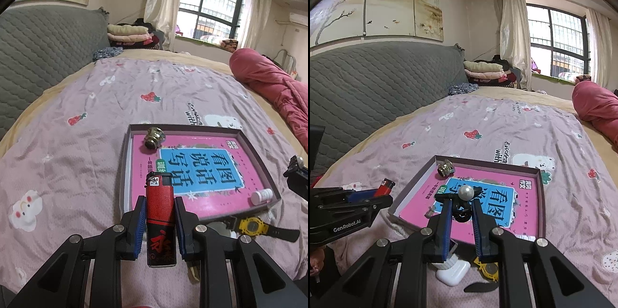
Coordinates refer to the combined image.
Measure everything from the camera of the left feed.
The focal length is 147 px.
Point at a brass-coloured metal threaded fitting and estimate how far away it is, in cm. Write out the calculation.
Pixel: (153, 139)
Endpoints: (149, 149), (159, 128)
Size in pixels = √((159 - 149)² + (149 - 128)²) = 23 px
True size ≈ 4.9 cm
Distance = focal length · true size / size in pixels = 147 · 4.9 / 23 = 31.3 cm
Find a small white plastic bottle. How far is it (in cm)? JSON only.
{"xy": [261, 196], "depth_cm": 22.4}
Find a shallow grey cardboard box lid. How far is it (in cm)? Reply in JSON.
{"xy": [262, 163], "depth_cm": 28.4}
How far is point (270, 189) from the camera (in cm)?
23.7
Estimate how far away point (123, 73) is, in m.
0.60
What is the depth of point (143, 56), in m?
1.03
